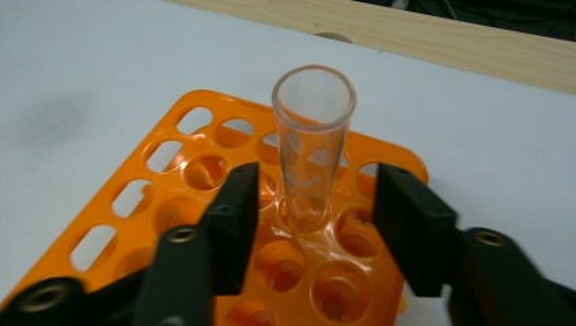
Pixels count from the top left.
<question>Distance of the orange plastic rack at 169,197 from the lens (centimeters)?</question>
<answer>11.9 centimeters</answer>
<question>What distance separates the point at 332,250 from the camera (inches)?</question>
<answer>4.0 inches</answer>
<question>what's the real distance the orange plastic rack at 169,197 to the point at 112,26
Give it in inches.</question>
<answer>9.6 inches</answer>
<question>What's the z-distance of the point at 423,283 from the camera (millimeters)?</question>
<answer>69 millimeters</answer>
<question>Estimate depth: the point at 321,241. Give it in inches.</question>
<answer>4.1 inches</answer>
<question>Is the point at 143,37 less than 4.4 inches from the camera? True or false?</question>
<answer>false</answer>
